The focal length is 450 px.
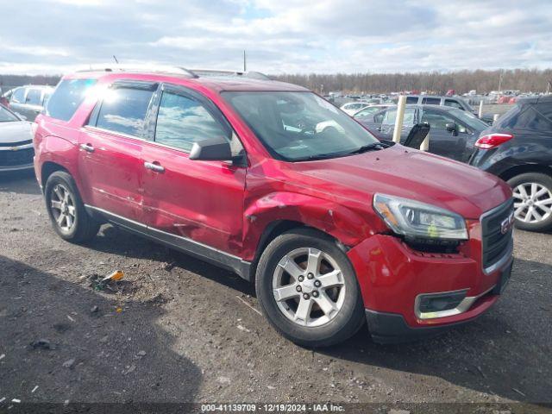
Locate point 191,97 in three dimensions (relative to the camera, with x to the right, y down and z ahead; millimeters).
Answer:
(-729, -944, 3861)

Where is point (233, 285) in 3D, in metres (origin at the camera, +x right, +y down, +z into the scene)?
(-0.40, 0.73, 4.20)

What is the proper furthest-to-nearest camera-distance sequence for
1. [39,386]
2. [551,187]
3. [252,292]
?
[551,187] > [252,292] > [39,386]

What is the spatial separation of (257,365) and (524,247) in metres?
3.79

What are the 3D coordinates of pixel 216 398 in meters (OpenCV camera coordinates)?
(-0.35, 1.13, 2.67)

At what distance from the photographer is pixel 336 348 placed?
3211 mm

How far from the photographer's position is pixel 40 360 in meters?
3.01

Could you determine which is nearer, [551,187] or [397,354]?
[397,354]

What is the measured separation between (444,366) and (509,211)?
121 cm

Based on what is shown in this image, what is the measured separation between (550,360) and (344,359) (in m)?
1.41

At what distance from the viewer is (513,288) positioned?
13.7ft

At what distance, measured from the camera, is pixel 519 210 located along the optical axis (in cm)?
584

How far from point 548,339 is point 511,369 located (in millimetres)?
594

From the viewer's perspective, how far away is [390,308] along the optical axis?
2.77m

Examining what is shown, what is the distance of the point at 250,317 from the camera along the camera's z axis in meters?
3.60

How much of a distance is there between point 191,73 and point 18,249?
9.27ft

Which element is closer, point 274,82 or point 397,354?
point 397,354

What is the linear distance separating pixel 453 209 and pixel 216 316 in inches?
78.1

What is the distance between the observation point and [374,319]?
2.82 m

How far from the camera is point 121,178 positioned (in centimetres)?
426

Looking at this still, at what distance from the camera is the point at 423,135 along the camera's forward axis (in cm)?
500

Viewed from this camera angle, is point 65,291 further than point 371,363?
Yes

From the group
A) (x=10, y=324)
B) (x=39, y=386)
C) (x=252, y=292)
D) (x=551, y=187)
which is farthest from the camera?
(x=551, y=187)
